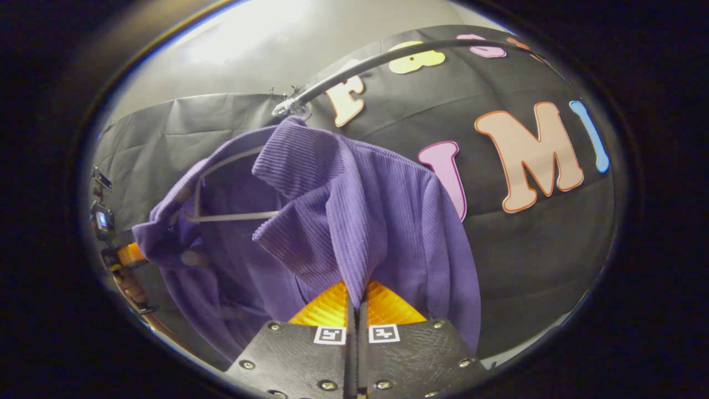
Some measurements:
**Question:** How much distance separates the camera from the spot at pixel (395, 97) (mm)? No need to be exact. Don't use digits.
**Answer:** Four hundred eighty-five millimetres

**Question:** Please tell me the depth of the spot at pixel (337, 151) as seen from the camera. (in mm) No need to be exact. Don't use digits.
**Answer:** One hundred thirty-nine millimetres

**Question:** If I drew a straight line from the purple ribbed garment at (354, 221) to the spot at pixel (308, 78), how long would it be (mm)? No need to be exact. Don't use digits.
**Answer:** One thousand one hundred fifty-three millimetres

